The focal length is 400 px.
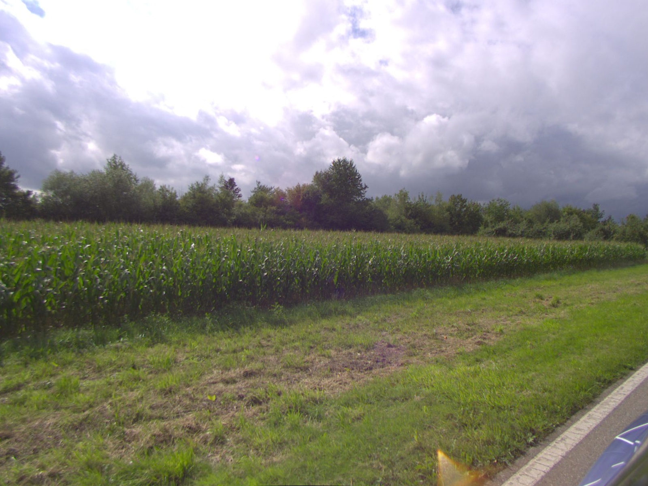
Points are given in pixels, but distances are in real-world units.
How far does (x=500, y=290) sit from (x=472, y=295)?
5.32ft

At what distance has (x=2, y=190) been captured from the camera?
49.8m

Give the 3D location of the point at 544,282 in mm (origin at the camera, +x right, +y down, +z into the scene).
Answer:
(8360, 1438, 15734)

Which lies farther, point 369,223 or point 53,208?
point 369,223

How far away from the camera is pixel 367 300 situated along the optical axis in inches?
411

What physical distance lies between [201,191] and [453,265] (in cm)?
5012

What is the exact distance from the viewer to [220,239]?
1002 cm

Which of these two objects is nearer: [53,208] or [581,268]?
[581,268]

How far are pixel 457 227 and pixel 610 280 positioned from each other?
64.8m

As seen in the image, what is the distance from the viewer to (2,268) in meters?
6.11

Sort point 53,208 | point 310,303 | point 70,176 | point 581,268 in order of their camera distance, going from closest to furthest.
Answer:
point 310,303 → point 581,268 → point 53,208 → point 70,176

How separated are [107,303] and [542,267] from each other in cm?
2062

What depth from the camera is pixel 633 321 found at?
7685 millimetres

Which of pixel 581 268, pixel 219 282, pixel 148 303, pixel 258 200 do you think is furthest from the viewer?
pixel 258 200

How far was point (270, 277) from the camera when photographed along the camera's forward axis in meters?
11.5

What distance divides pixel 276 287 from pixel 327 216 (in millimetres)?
53839

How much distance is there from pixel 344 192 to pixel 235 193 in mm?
20999

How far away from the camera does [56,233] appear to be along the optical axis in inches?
377

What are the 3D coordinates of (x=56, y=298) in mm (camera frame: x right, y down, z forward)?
(-4898, 970, 7144)

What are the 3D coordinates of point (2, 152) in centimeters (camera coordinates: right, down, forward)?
(-4059, -1104, 4888)

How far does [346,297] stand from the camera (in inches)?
465

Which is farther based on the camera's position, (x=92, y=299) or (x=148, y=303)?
(x=148, y=303)

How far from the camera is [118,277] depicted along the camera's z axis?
7373 millimetres
